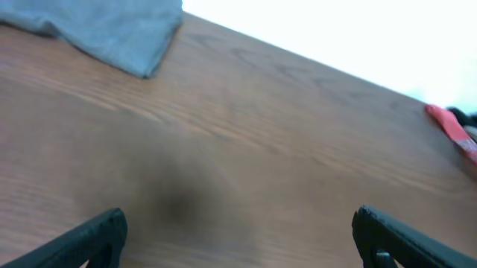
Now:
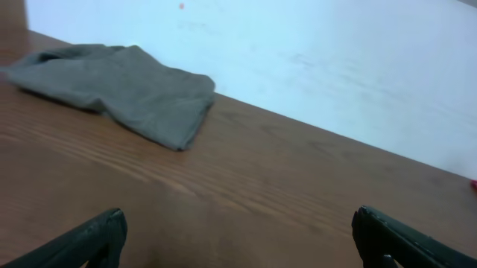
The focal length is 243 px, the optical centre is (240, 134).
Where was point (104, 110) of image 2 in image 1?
[59, 34]
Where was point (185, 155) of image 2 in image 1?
[151, 83]
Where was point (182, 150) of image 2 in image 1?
[148, 77]
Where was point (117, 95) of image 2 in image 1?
[70, 16]
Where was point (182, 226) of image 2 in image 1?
[151, 150]
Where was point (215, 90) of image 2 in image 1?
[184, 8]
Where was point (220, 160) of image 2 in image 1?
[187, 87]
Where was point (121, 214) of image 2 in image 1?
on the gripper
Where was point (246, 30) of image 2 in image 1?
out of view
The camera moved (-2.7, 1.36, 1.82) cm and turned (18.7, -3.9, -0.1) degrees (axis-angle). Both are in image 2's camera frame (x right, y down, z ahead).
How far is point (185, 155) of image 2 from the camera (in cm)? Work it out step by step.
Match in image 1: (151, 83)
Lens distortion: small
Without the rotation = (151, 83) rotated by (-18.7, 3.9, 0.1) degrees = (171, 163)
Disparity in x = 171 − 185 = -14 px
Pixels from centre = 171 − 240 = -69 px
Depth = (focal length × move right − pixels from centre × move ahead) ÷ disparity = (243 × (-2.7) − (-69) × 1.82) ÷ (-14) = (-656.1 − (-125.58)) ÷ (-14) = -530.52 ÷ (-14) = 37.9 cm
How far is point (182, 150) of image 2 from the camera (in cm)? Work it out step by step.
Match in image 1: (148, 77)
Lens distortion: small
Without the rotation = (148, 77) rotated by (-18.7, 3.9, 0.1) degrees = (168, 158)
Disparity in x = 168 − 182 = -14 px
Pixels from centre = 168 − 240 = -72 px
Depth = (focal length × move right − pixels from centre × move ahead) ÷ disparity = (243 × (-2.7) − (-72) × 1.82) ÷ (-14) = (-656.1 − (-131.04)) ÷ (-14) = -525.06 ÷ (-14) = 37.5 cm
